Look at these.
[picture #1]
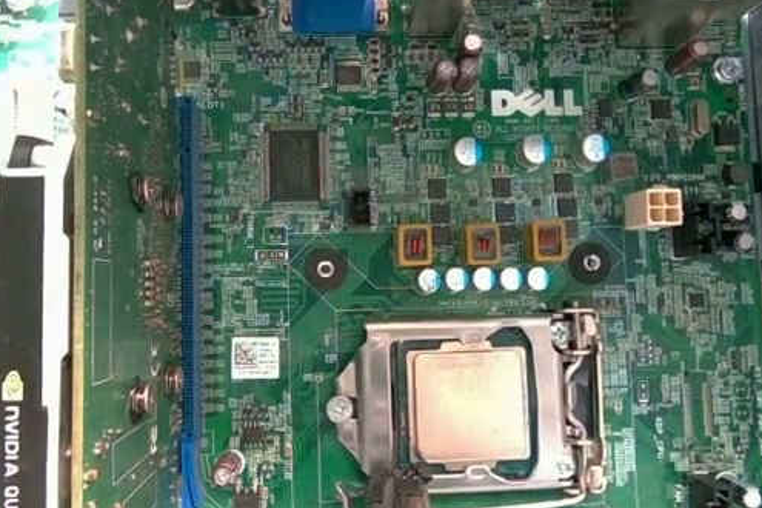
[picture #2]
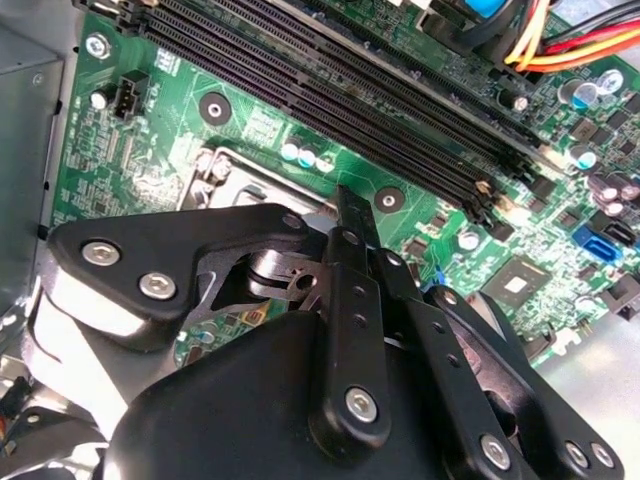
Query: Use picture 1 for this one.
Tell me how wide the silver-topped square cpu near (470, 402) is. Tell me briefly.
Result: Best guess: 0.032 m.
